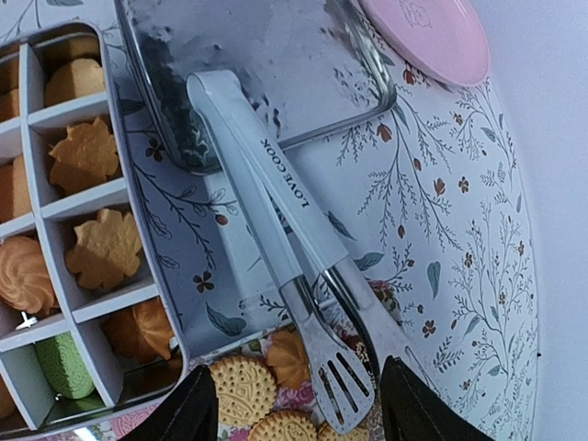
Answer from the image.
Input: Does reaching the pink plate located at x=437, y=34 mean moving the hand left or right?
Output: right
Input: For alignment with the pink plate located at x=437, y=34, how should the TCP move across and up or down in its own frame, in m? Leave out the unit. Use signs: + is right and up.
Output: [0.16, 0.15]
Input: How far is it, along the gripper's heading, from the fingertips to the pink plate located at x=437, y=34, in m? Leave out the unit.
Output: 0.28
